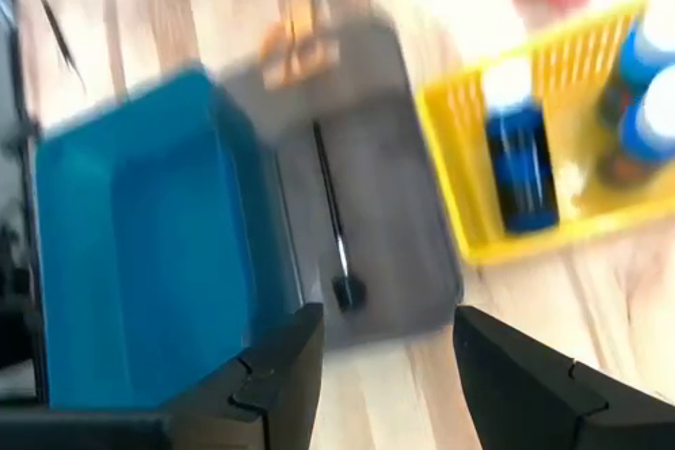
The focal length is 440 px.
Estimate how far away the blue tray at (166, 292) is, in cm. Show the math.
Physical span ≈ 20.7 cm
Edges: (41, 256), (280, 223)
Apparent span = √((280 - 41)² + (256 - 223)²) = 241 px
Depth = focal length · physical span / apparent span = 440 · 20.7 / 241 = 37.8 cm
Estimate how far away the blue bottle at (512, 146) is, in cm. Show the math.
Physical span ≈ 3.2 cm
Edges: (489, 151), (546, 141)
Apparent span = √((546 - 489)² + (151 - 141)²) = 58 px
Depth = focal length · physical span / apparent span = 440 · 3.2 / 58 = 24.3 cm
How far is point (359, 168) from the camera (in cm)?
34.2
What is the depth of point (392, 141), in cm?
33.5
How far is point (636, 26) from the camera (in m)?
0.209
